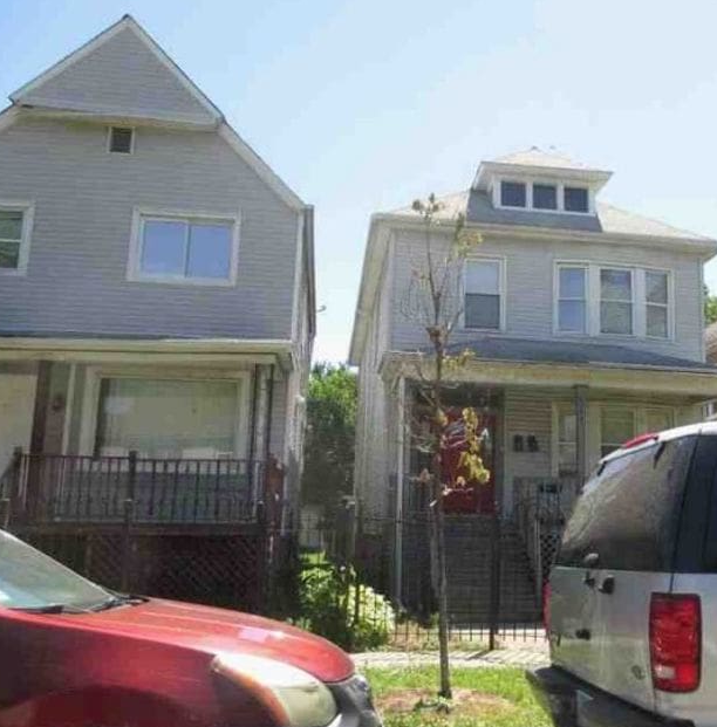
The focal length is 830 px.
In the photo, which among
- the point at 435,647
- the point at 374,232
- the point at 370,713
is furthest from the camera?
the point at 374,232

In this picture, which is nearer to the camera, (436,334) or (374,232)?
(436,334)

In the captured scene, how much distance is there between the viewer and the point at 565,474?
16.4 m

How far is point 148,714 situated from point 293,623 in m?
6.95

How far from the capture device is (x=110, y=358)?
1272 centimetres

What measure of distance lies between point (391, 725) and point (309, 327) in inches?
669

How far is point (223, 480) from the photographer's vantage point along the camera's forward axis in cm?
1287

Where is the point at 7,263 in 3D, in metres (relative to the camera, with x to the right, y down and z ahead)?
(-6.02, -1.71, 14.32)

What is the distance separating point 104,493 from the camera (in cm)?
1243

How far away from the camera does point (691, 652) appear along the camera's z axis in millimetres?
3327

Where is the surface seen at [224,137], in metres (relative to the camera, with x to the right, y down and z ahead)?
(-2.38, -4.02, 14.79)

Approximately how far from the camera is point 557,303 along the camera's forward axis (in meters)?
16.8

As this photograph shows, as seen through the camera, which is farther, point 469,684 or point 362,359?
point 362,359

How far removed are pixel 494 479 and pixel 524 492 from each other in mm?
1388

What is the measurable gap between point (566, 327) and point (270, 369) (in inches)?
264

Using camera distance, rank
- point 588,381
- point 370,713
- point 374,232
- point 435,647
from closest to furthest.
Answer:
point 370,713, point 435,647, point 588,381, point 374,232

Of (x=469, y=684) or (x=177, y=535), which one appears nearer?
(x=469, y=684)

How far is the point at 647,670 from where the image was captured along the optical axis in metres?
3.46

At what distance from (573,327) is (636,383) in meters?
2.52

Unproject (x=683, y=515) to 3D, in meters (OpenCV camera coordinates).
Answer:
(1.37, 0.64, 3.49)

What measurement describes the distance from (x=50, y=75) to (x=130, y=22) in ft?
5.76

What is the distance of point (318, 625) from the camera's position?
31.3ft

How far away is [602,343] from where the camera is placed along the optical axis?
1657 cm
